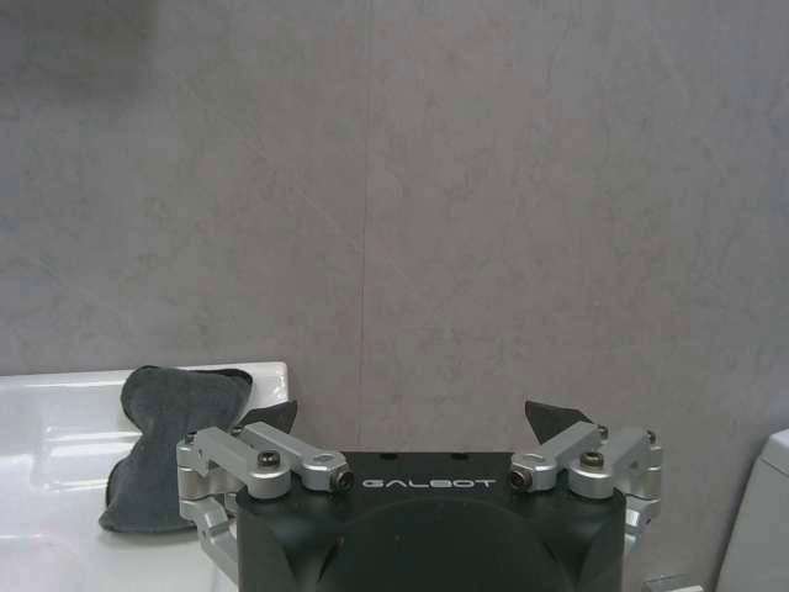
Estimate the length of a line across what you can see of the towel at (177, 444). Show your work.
Actual span ~ 13.7 cm
Opposite edges: (162, 533), (190, 370)
Apparent span = sqrt((190 - 162)**2 + (533 - 370)**2) = 165 px
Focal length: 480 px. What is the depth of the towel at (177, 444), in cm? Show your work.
Distance = focal length * actual span / apparent span = 480 * 13.7 / 165 = 39.9 cm
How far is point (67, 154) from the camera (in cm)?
40.3
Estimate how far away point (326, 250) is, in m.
0.478
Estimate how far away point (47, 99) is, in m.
0.388
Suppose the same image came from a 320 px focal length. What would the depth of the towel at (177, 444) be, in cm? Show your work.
Distance = focal length * actual span / apparent span = 320 * 13.7 / 165 = 26.6 cm
